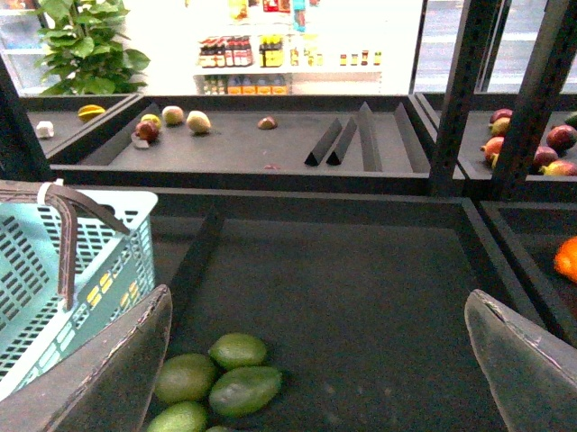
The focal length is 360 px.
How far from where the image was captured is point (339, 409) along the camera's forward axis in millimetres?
482

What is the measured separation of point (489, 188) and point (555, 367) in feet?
2.920

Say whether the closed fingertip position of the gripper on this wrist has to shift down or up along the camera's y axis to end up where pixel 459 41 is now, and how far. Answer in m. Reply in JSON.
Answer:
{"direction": "up", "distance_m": 0.352}

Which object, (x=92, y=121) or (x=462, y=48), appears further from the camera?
(x=92, y=121)

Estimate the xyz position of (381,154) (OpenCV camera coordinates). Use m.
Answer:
(0.305, -0.217, 1.173)

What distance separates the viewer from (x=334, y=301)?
2.126ft

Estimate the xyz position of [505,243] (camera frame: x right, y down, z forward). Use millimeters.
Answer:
(408, 43, 670)

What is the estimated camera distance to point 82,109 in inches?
59.93

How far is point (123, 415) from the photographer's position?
77 millimetres

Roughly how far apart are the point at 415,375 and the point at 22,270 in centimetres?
67.0

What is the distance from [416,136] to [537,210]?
523 millimetres

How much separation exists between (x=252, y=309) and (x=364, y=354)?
0.667 feet

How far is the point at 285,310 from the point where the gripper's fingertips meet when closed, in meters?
0.545

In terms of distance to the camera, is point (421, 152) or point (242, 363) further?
point (421, 152)

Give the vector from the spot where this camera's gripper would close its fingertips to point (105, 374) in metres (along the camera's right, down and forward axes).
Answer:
(-0.043, 0.007, -0.032)

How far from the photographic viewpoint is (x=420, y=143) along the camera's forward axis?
1.181 m

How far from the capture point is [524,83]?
0.704 metres

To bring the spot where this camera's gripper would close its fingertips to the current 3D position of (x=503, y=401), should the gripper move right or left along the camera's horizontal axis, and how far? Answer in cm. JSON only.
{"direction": "right", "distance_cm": 4.3}

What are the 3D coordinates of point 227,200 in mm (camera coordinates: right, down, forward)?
(-146, -49, 863)

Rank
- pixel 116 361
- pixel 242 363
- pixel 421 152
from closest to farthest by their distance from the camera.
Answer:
1. pixel 116 361
2. pixel 242 363
3. pixel 421 152

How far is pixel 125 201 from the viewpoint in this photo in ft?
1.846

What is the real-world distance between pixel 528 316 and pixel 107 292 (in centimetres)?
59.6

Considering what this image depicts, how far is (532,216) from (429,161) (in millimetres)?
353

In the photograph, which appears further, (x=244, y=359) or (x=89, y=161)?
(x=89, y=161)

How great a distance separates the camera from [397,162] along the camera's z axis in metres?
1.120

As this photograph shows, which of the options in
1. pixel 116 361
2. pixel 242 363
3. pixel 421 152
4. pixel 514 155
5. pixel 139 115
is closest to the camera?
pixel 116 361

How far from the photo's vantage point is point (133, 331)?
7.8cm
